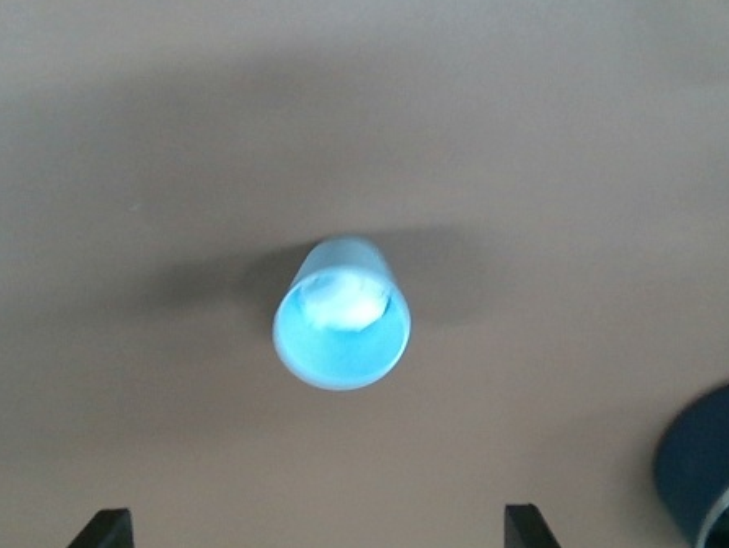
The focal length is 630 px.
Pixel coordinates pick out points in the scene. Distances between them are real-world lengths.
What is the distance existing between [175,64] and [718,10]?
324 millimetres

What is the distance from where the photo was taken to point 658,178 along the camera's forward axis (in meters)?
0.411

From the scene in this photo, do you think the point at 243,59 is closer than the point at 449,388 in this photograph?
Yes

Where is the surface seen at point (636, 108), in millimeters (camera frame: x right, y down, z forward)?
(170, -103, 394)

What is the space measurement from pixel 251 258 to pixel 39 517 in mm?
306

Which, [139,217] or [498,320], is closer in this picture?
[139,217]

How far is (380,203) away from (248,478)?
0.254m

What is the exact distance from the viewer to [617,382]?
474mm

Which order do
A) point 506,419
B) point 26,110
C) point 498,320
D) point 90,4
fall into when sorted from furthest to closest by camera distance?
point 506,419, point 498,320, point 26,110, point 90,4

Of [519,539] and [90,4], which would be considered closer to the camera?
[519,539]

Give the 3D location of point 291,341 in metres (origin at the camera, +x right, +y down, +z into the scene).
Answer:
(-0.045, 0.042, 0.389)

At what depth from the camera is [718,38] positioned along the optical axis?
1.239 ft

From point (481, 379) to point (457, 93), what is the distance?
20.9cm

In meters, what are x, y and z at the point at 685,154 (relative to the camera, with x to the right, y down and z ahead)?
(0.207, -0.077, 0.405)

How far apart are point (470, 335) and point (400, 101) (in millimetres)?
173

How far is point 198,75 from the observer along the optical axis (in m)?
0.384

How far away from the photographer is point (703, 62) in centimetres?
38.3

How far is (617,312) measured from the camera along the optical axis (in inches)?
17.73

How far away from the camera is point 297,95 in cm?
38.9

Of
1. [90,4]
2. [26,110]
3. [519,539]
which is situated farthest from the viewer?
[26,110]

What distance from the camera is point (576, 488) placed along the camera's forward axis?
0.515 metres

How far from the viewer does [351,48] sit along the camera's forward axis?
14.89 inches

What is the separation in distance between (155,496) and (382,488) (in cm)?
18.7
